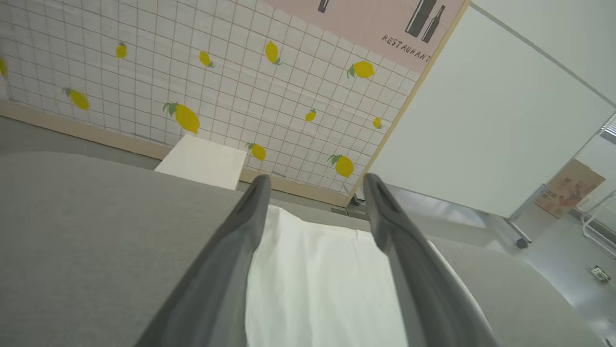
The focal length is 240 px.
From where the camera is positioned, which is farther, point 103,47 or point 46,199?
point 103,47

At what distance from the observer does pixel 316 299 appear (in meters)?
0.266

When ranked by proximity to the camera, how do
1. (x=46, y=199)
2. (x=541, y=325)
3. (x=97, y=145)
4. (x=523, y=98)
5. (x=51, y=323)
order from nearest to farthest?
1. (x=51, y=323)
2. (x=46, y=199)
3. (x=541, y=325)
4. (x=97, y=145)
5. (x=523, y=98)

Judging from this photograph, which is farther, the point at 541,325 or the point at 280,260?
the point at 541,325

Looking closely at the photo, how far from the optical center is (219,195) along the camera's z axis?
0.352 meters

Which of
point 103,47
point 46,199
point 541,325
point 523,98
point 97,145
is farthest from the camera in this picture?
point 523,98

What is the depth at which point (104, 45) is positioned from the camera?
64.3cm

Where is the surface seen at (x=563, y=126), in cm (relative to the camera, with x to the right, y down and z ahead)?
(122.8, -18.3, 107.1)

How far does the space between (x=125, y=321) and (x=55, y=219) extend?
0.466 feet

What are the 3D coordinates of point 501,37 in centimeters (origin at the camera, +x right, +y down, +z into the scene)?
(72.5, -47.3, 85.0)

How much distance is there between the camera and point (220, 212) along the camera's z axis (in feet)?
1.067

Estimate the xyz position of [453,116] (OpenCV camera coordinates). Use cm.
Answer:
(63.2, -20.9, 101.2)

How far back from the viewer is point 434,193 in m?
1.249

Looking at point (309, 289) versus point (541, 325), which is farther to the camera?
point (541, 325)

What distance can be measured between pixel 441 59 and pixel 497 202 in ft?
3.111

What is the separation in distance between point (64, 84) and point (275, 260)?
34.63 inches

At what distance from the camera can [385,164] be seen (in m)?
1.124

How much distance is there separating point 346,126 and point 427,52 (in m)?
0.324

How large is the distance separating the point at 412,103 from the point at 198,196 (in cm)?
91.1

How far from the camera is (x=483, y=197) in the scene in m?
1.291

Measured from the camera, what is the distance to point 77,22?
0.608m

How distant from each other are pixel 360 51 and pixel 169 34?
53.4cm

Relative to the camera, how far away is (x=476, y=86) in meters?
0.945
